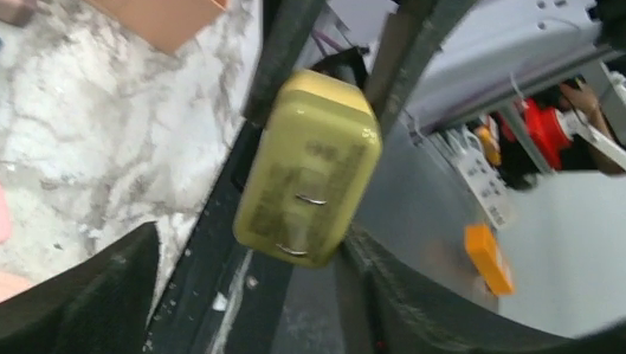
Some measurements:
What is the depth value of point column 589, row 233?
244.6 centimeters
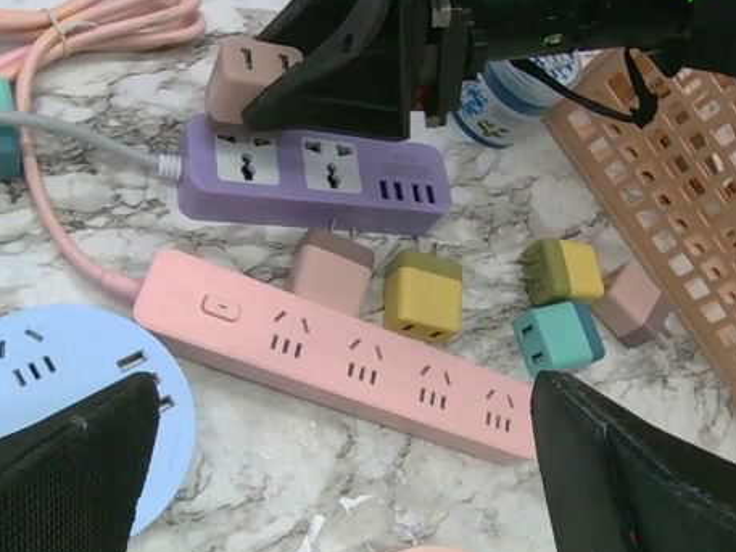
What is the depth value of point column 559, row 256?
45.4 centimeters
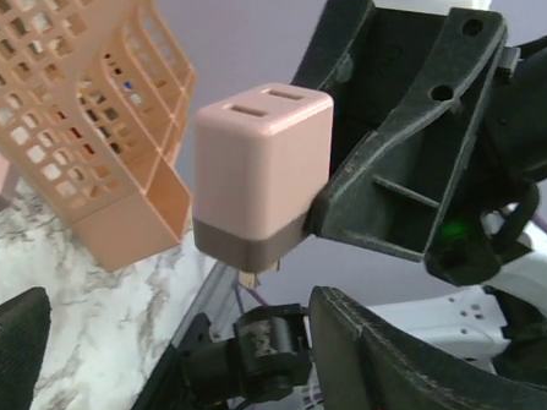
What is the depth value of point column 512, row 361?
53.9 centimeters
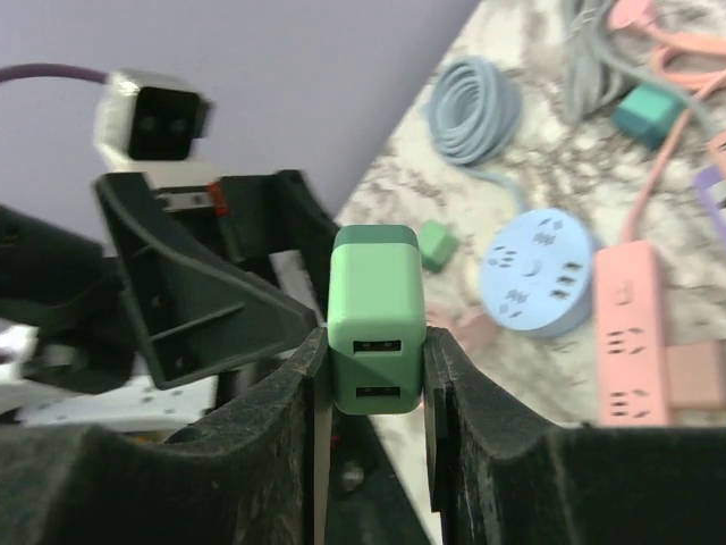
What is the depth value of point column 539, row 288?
39.0 centimeters
